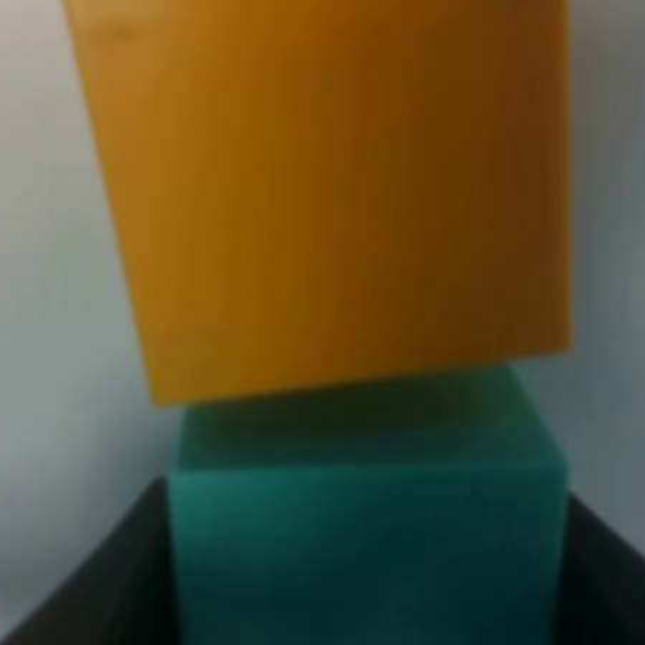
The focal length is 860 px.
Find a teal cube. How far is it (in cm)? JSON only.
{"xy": [388, 511], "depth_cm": 9.3}
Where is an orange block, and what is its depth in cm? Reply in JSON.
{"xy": [333, 130], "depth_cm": 7.4}
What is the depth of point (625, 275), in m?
0.125
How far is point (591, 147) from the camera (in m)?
0.117
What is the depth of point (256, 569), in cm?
9.5
